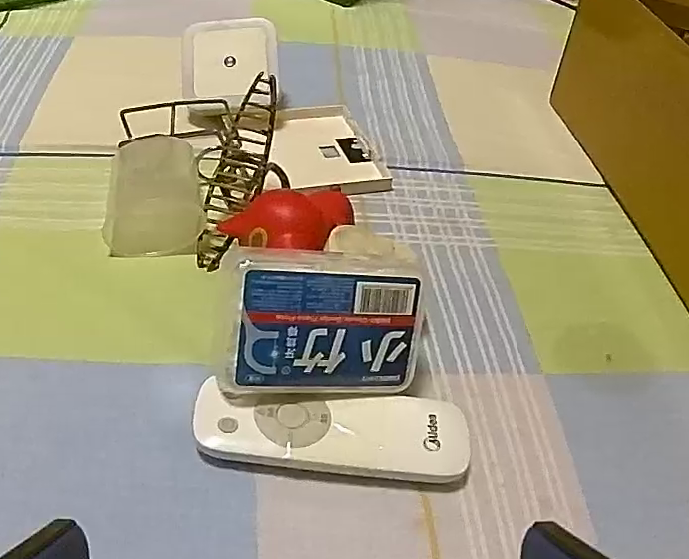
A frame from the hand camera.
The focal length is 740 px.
Point (365, 53) has a depth from the camera of 600 mm.
The distance between the lens and point (98, 334) is 341 mm.
In this image, the depth of point (86, 40) is roughly 555 mm.
From the camera's viewpoint, the farther of point (544, 247) and point (43, 69) is point (43, 69).
From the lens, point (637, 257) is about 456 mm away.
The actual distance between point (43, 69) and point (86, 40) is close to 56 mm.
